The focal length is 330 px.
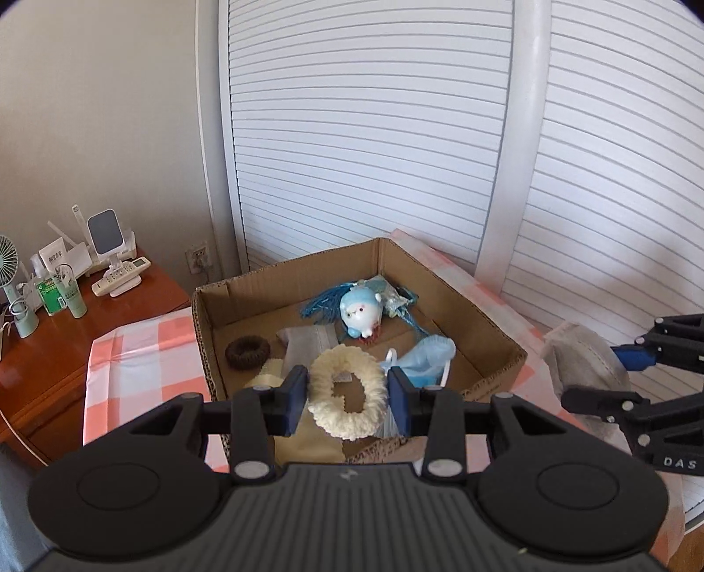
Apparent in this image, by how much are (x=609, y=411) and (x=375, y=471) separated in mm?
164

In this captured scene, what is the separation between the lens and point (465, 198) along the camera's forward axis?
48.8 cm

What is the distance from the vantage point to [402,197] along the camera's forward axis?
0.567 meters

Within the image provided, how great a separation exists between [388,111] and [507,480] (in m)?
0.567

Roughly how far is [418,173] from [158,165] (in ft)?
2.235

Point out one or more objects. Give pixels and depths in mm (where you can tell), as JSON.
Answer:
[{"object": "plain beige wall", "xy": [97, 115], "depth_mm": 526}, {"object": "wooden nightstand", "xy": [53, 352]}]

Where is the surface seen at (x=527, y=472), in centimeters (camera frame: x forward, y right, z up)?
(5.3, 3.7, -3.6)

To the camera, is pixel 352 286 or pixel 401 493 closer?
pixel 401 493

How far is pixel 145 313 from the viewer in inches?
19.38

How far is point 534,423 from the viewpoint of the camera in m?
0.076

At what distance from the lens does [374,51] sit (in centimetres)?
44.5

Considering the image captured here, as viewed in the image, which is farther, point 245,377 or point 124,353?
point 124,353

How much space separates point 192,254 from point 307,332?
2.509ft

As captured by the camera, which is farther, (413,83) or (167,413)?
(413,83)

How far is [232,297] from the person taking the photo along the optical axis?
36.2 centimetres

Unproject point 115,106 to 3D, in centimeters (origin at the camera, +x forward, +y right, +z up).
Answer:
(55.2, -57.1, 46.8)

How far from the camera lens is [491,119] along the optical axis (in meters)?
0.394

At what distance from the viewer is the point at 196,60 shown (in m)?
0.646
